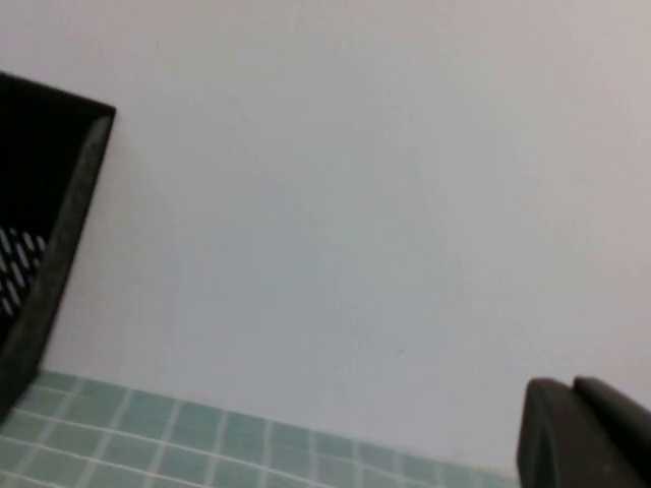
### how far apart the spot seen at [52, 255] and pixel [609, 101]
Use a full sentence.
Measured in 3D, the distance from the spot seen at [52, 255] to pixel [609, 101] is 17.3 inches.

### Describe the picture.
A plain pale wall rises behind a green surface with light grid lines, with a dark object with rows of light marks at the left and black gripper parts at the lower right.

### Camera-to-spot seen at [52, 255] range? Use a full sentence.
The picture puts the spot seen at [52, 255] at a depth of 16.1 inches.

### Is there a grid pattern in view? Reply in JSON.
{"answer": "yes"}

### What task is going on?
No clear task can be made out, as the gripper isn't visibly holding anything.

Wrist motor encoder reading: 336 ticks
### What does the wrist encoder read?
The wrist motor encoder reads 336 ticks.

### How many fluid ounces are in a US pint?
16 US fluid ounces

